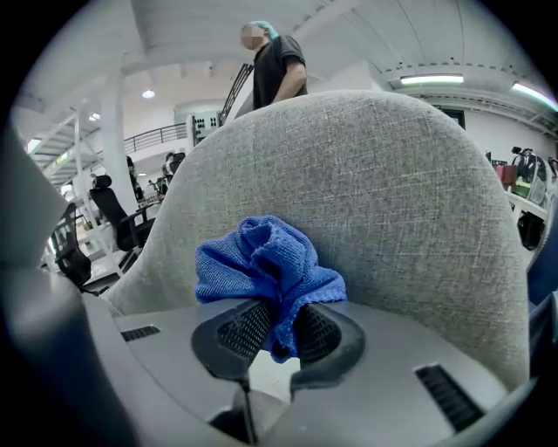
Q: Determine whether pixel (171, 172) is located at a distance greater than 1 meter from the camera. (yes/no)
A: Yes
